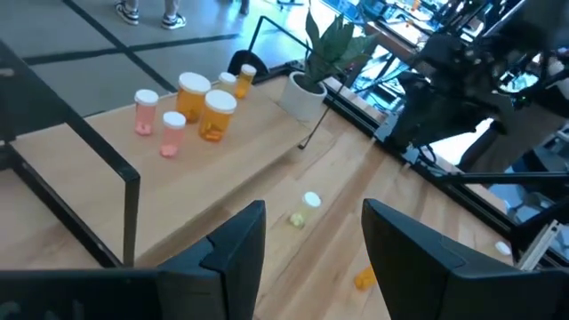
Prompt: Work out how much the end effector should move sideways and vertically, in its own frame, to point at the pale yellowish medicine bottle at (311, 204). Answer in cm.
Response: right 2.3 cm; down 14.0 cm

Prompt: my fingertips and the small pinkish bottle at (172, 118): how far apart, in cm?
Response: 29.1 cm

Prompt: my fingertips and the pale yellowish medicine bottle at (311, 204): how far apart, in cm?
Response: 30.5 cm

